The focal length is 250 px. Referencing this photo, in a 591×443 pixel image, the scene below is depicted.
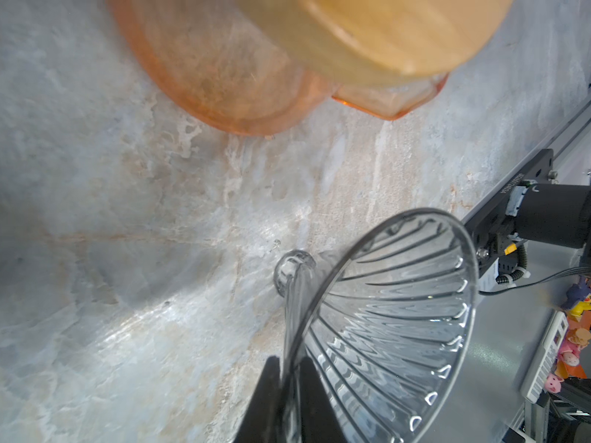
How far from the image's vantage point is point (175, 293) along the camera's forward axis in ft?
0.428

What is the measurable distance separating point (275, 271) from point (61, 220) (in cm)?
10.7

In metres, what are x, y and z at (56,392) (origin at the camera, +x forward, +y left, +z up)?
(0.110, 0.110, -0.074)

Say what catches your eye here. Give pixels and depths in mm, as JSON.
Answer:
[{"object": "orange carafe", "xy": [219, 76], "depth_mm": 123}]

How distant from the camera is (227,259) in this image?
142mm

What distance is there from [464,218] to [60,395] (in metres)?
0.341

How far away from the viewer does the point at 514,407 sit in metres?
0.489

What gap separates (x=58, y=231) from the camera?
0.102 meters

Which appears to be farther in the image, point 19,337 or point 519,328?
point 519,328

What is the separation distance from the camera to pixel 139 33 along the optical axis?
10.5 centimetres

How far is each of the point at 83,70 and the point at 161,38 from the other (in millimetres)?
33

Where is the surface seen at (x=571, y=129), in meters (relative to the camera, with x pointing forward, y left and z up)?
(0.380, -0.412, 0.128)

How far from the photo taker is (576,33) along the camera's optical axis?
0.330 meters

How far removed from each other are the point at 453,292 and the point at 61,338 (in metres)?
0.190

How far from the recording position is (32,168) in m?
0.095

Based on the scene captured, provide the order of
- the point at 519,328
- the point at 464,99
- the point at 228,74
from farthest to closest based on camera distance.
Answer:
the point at 519,328, the point at 464,99, the point at 228,74

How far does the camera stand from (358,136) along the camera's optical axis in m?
0.176

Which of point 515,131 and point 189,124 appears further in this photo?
point 515,131
